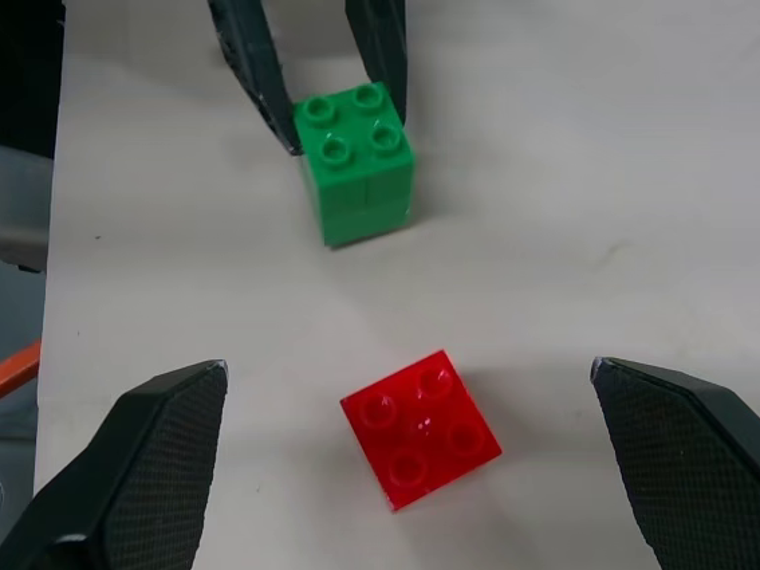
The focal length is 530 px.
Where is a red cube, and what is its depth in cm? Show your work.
Location: (422, 432)
Edge pixels: (394, 373), (448, 481)
Size in the image = √((448 - 394)² + (481 - 373)²) = 121 px
Actual size ≈ 2.9 cm
Distance = focal length · actual size / size in the image = 530 · 2.9 / 121 = 12.7 cm
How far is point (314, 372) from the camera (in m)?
0.164
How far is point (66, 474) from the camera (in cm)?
6.3
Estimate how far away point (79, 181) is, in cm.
19.3
